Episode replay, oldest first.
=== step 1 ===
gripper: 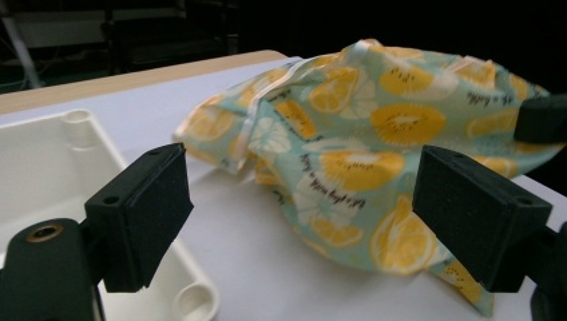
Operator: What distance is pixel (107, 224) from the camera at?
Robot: 0.063 m.
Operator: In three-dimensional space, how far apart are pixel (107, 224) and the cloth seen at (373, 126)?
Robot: 0.164 m.
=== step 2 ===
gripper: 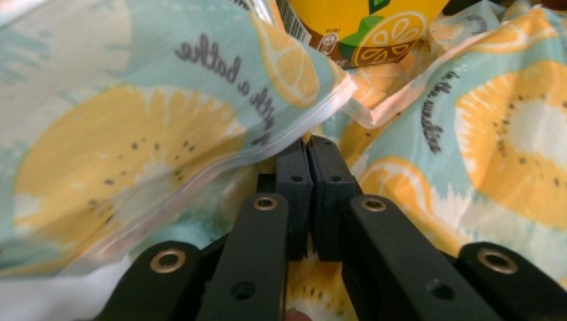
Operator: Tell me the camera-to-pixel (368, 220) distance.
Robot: 0.066 m.
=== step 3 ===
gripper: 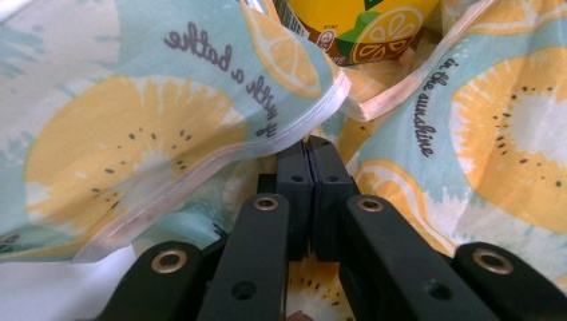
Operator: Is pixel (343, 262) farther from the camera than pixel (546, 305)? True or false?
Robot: True.
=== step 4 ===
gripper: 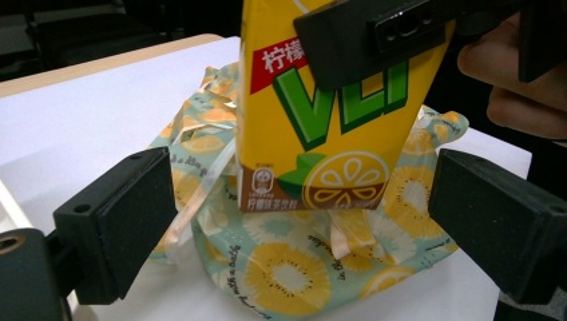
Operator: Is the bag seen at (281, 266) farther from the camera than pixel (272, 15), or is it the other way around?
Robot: The bag seen at (281, 266).
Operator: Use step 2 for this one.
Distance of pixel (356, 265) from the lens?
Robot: 0.075 m.
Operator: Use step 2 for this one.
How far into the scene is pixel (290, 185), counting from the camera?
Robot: 0.082 m.
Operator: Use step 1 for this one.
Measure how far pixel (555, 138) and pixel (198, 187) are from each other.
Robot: 0.271 m.
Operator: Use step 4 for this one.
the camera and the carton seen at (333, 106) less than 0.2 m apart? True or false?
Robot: True.
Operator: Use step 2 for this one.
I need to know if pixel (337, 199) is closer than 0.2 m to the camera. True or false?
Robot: True.
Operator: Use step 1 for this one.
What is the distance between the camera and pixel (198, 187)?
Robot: 0.286 m.
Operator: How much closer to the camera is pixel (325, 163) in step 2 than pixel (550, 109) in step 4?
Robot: 0.041 m.
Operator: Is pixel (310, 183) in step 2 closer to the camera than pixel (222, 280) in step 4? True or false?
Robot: True.
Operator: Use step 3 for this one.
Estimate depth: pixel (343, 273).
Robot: 0.078 m.
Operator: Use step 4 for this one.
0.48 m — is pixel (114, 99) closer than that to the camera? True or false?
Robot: True.
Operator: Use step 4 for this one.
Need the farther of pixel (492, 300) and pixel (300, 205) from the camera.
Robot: Pixel (492, 300).
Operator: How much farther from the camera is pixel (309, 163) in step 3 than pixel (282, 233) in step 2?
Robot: 0.033 m.
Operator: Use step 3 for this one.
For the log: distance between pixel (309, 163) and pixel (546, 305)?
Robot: 0.063 m.
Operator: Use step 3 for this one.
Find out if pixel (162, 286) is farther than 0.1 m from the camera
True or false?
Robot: False.
